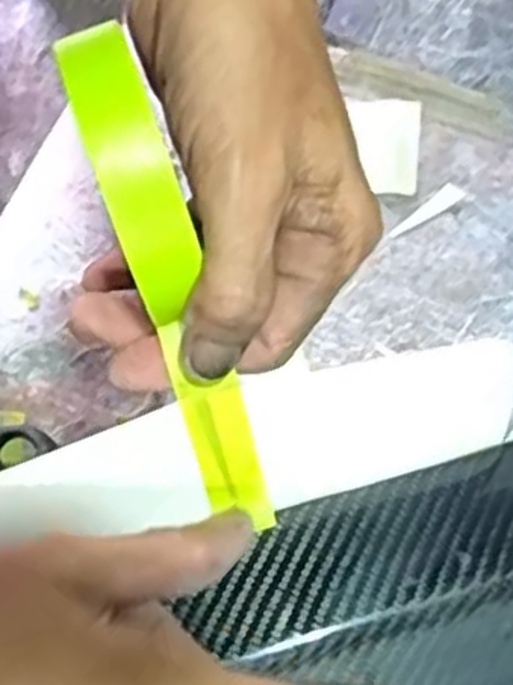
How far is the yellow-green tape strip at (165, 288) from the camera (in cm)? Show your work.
Opposite edges: (84, 31), (261, 530)
Real size ≈ 14.5 cm
Size in pixels = √((261 - 84)² + (530 - 31)²) = 529 px
Focal length ≈ 1000 px
Depth = focal length · real size / size in pixels = 1000 · 14.5 / 529 = 27.4 cm
